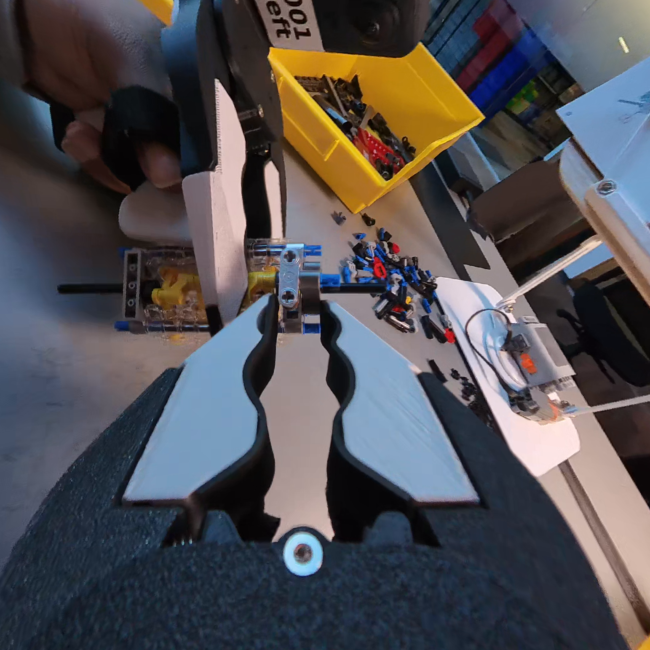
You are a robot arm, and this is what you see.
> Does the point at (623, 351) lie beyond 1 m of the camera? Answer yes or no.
yes
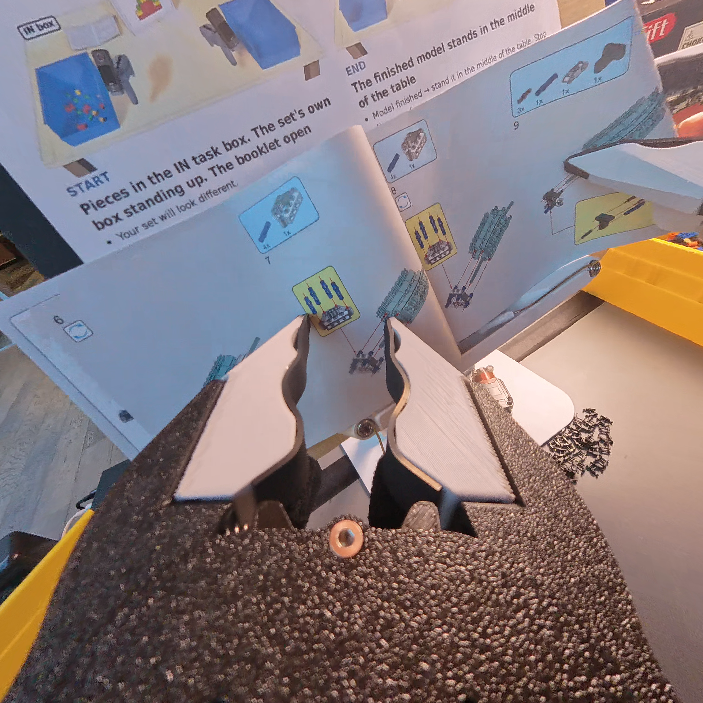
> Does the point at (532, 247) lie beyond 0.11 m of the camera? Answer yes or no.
yes
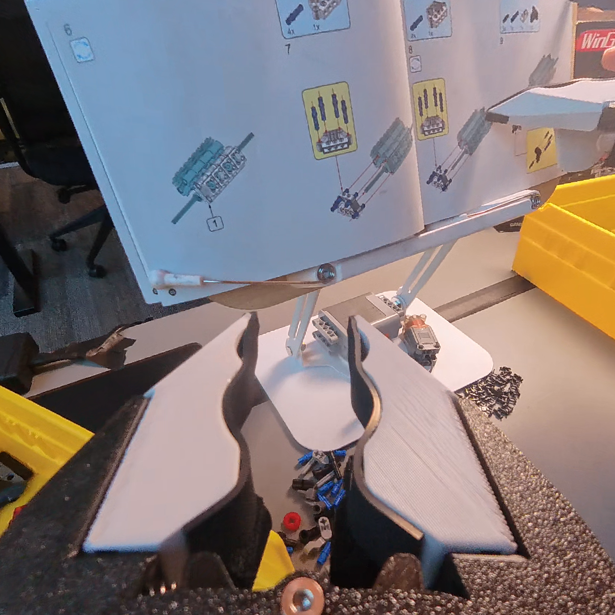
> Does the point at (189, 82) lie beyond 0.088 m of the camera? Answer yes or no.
yes
